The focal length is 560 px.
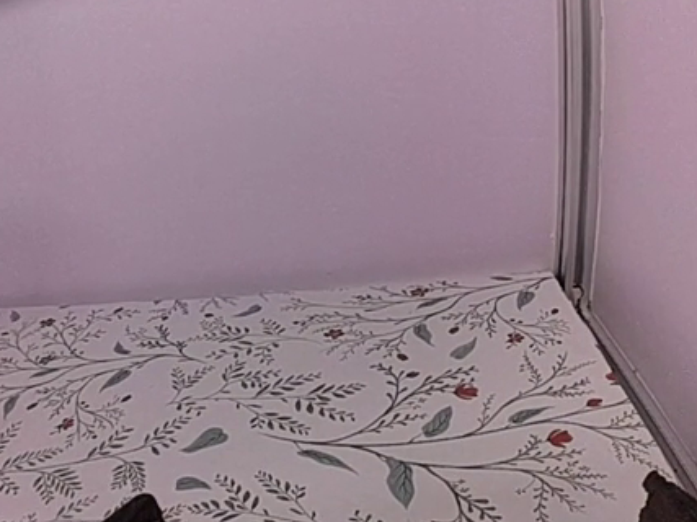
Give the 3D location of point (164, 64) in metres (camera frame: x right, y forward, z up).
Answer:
(-0.165, 0.454, 0.171)

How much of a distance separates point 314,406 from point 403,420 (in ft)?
0.204

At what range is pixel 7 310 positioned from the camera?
53.8cm

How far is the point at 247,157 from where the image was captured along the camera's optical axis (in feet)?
1.604

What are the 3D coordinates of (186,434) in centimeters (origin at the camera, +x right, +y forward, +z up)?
(-10.8, 34.8, -11.5)

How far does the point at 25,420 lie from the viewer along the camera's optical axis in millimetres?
366

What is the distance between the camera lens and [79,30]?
43.9 cm

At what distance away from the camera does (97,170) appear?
494 mm

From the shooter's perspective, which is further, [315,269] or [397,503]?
[315,269]

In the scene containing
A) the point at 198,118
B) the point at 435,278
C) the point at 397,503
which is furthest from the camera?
the point at 435,278

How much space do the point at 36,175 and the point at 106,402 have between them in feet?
0.840

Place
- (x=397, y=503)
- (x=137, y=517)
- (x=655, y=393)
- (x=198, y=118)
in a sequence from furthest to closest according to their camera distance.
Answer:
(x=198, y=118) → (x=655, y=393) → (x=397, y=503) → (x=137, y=517)

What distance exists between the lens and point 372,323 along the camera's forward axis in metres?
0.453

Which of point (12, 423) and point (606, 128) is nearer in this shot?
point (12, 423)

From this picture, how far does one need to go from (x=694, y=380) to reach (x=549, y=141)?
0.257 m

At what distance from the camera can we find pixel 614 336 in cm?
43.5

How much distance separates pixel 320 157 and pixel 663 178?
0.287 meters

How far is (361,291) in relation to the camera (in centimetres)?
50.6

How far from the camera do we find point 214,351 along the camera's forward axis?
43.7 centimetres

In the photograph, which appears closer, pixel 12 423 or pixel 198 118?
pixel 12 423

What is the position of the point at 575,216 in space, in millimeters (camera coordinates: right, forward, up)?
(211, 489, 41)

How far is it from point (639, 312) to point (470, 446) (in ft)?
0.634

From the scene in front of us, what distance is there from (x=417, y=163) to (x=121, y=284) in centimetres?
32.1
